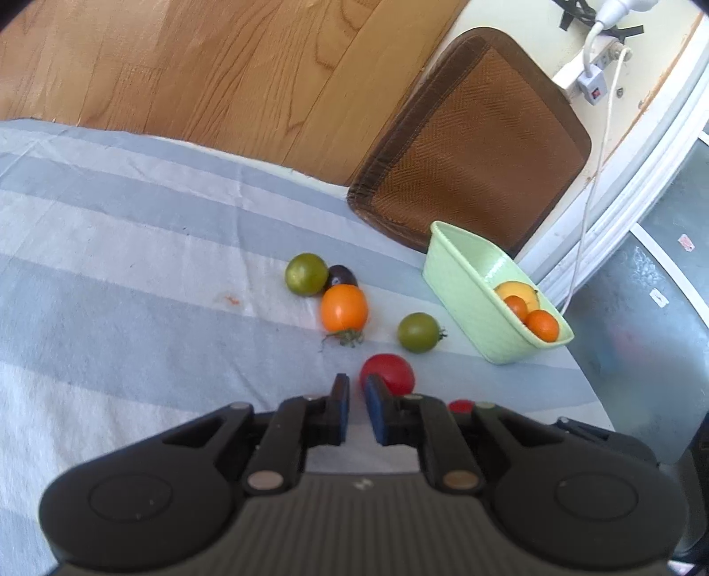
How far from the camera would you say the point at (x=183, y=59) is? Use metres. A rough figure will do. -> 0.23 m
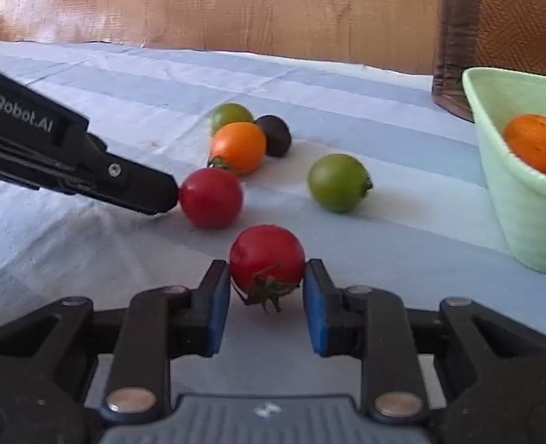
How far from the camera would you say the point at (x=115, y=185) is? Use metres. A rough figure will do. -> 0.17 m
